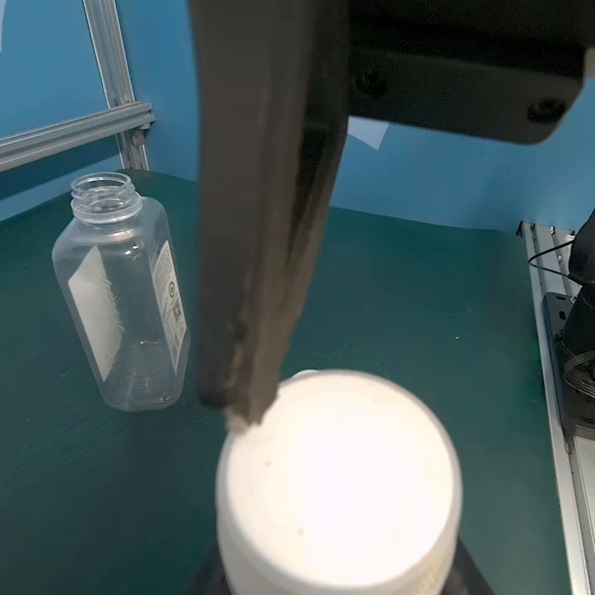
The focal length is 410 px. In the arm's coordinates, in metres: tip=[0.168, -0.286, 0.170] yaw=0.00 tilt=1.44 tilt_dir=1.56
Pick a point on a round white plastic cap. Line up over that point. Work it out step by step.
Round white plastic cap: at (335, 496)
Going straight down, the gripper lands at: (343, 531)
Gap right in the image ~ -0.003 m
Gap up in the image ~ -0.014 m (measured in the arm's xy plane; from this camera angle, the point appears above the landing spot)
Image right, in the arm's axes = (cos(yaw), sin(yaw)) = (cos(0.00), sin(0.00)) = (1.000, 0.000)
Image up, in the arm's axes = (-sin(yaw), cos(yaw)) = (0.000, 1.000)
Move = gap right * image right + gap up * image up = -0.003 * (1.000, 0.000) + (-0.014) * (0.000, 1.000) = (-0.003, -0.014) m
Goal = tip + move = (0.168, -0.286) + (-0.003, -0.014) = (0.165, -0.300) m
Length of the move = sqrt((-0.003)**2 + (-0.014)**2) = 0.014 m
Already lined up (within 0.02 m)? 0.014 < 0.02, so yes
